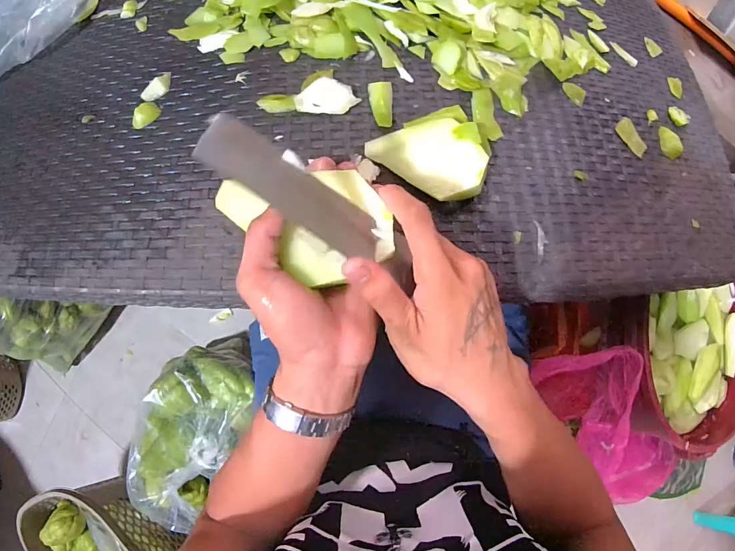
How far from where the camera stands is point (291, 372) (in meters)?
0.25

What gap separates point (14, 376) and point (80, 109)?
1026 millimetres

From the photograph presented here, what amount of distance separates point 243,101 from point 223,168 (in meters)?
0.25

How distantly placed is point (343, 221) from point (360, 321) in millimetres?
67

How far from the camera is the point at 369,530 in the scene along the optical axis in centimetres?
30.3

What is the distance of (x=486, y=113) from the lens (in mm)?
394

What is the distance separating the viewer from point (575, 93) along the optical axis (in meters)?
0.41

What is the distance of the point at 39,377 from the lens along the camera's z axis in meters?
0.93

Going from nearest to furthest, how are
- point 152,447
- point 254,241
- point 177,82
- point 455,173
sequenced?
point 254,241 < point 455,173 < point 177,82 < point 152,447

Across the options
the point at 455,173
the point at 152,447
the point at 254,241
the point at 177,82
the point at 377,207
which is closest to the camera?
the point at 254,241

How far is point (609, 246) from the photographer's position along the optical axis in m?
0.38

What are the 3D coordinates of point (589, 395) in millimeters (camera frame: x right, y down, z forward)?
(421, 224, 666)

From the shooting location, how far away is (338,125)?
0.40 metres

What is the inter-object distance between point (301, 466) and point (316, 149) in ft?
0.94

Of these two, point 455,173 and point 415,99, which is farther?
point 415,99

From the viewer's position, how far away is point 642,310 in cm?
54.3

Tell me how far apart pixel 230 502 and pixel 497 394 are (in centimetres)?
23.0

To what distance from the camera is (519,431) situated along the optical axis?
10.90 inches

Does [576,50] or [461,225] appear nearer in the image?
[461,225]

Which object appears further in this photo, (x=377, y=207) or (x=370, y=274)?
(x=377, y=207)

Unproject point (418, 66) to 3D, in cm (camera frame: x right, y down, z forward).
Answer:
(6.2, -22.6, 40.8)

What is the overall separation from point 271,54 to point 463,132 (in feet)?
0.76

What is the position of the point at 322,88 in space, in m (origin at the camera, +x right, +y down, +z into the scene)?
(-0.042, -0.191, 0.391)
